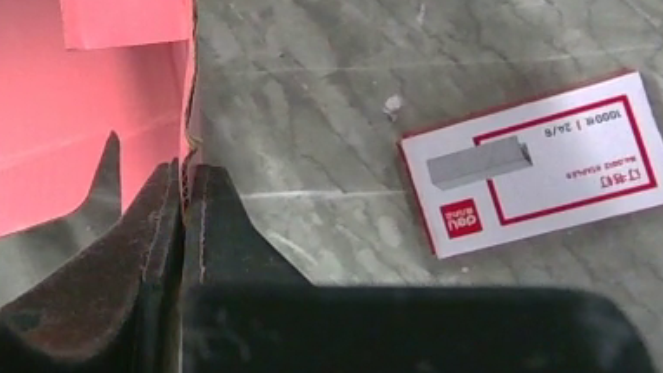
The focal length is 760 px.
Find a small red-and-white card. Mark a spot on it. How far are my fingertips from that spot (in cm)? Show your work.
Where the fingertips would meet: at (194, 183), depth ~ 14.9 cm
Small red-and-white card: at (549, 165), depth ~ 21.3 cm
Ahead = object depth - fingertip depth = 21.3 - 14.9 = 6.4 cm
Right of the fingertips ~ 9.8 cm
Down from the fingertips ~ 0.3 cm
Straight-line distance = sqrt(ahead**2 + right**2 + down**2) = sqrt(6.4**2 + 9.8**2 + 0.3**2) = 11.7 cm
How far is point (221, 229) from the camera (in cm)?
10.4
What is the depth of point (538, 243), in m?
0.228
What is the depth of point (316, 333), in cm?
3.3
